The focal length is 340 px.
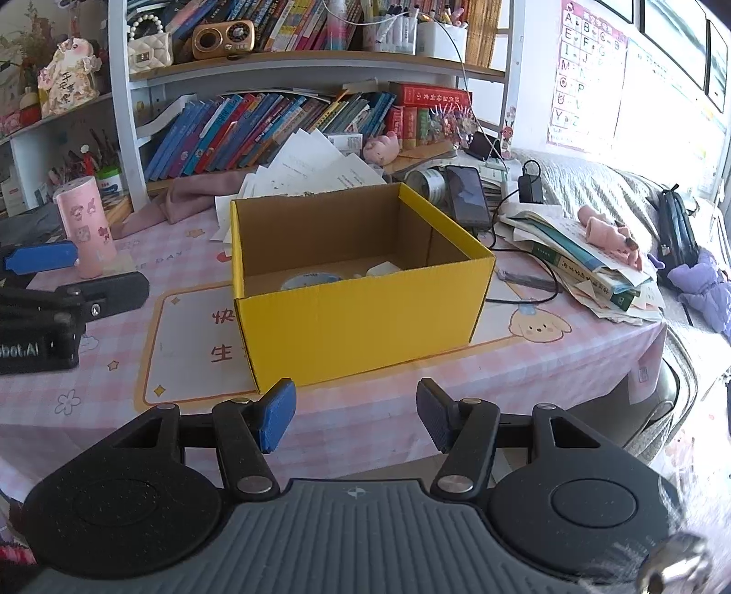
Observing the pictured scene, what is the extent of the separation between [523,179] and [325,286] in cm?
59.3

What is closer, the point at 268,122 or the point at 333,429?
the point at 333,429

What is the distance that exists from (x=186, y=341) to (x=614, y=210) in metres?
1.47

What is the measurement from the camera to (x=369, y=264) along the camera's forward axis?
49.9cm

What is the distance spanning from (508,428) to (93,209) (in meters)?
0.60

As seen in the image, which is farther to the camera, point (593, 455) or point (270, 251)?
point (270, 251)

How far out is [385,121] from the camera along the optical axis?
788mm

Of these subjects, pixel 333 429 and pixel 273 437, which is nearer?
pixel 273 437

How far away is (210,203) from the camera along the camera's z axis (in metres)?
0.66

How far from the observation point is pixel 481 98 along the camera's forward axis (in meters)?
0.91

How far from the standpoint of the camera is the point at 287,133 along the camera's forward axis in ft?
2.47

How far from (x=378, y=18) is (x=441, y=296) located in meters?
0.66

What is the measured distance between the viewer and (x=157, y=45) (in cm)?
47.7

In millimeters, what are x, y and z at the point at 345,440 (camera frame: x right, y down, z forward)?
(-8, 144, 342)

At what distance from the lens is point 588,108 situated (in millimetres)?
1038

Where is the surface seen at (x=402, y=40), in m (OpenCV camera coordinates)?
(0.108, -0.579, 0.581)

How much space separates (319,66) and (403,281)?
0.82 m

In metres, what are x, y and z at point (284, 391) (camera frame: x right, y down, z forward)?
(-0.024, 0.031, 0.117)

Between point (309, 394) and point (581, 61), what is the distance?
1577 millimetres

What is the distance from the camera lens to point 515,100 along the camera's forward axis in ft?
2.32

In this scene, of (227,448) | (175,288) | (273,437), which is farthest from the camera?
(175,288)

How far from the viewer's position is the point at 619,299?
1.388 feet

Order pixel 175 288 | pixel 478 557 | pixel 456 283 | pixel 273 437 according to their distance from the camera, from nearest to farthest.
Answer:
pixel 478 557 < pixel 273 437 < pixel 456 283 < pixel 175 288
